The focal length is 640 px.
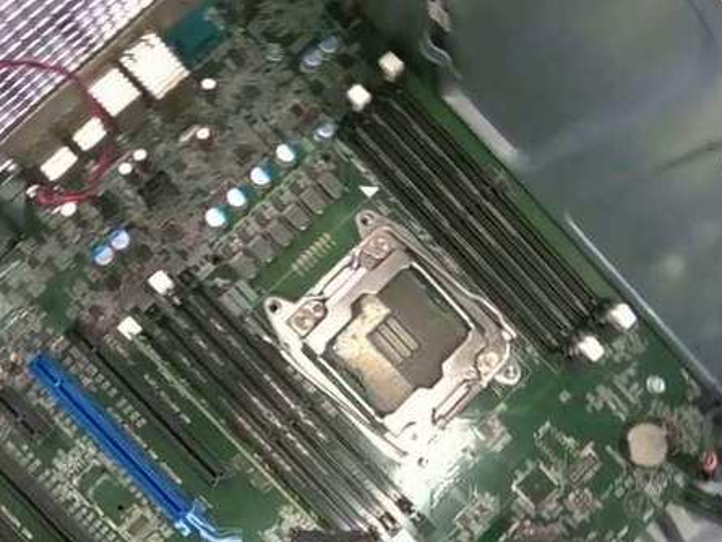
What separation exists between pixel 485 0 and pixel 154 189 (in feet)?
0.482

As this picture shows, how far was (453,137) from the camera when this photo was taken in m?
0.303

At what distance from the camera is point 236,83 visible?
288mm

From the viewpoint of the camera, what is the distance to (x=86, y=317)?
10.43 inches

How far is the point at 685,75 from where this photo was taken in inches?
7.73

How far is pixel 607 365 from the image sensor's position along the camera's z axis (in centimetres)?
30.5

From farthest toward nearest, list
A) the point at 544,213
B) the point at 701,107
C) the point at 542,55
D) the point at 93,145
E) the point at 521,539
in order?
the point at 544,213 > the point at 521,539 > the point at 93,145 > the point at 542,55 > the point at 701,107

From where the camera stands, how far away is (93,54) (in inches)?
9.44

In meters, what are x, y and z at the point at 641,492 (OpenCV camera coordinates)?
(0.130, 0.103, 0.302)

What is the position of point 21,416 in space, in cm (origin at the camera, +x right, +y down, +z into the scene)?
(-14.0, 6.0, 24.7)

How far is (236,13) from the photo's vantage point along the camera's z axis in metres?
0.286

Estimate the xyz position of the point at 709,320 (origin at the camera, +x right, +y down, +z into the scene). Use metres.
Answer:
(0.142, 0.021, 0.274)

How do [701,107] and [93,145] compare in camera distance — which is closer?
[701,107]

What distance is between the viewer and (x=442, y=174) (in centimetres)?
29.4

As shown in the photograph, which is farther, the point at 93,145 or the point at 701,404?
the point at 701,404

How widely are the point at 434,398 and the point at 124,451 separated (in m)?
0.135

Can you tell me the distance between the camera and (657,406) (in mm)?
308

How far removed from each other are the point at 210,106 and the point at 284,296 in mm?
91

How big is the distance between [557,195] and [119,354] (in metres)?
0.204

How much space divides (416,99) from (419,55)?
0.061ft

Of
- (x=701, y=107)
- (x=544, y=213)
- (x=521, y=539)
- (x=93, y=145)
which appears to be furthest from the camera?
(x=544, y=213)

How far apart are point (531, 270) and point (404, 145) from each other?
3.16 inches

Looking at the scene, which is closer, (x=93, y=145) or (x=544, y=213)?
(x=93, y=145)
